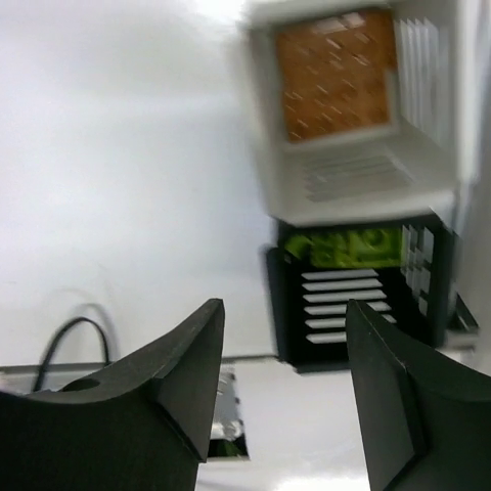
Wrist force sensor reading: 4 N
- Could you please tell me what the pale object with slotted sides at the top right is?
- A white slotted bin
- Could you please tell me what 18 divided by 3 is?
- It is six
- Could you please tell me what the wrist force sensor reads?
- The wrist force sensor reads 4 N.
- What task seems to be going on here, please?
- Possibly sorting items into bins
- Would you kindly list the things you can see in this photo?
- I can see two slotted bins with orange-brown and green items in them, a dark cable, a white surface and two dark gripper fingers.
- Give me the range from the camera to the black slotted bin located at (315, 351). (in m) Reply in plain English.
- Measured from the camera, the black slotted bin located at (315, 351) is 0.217 metres away.
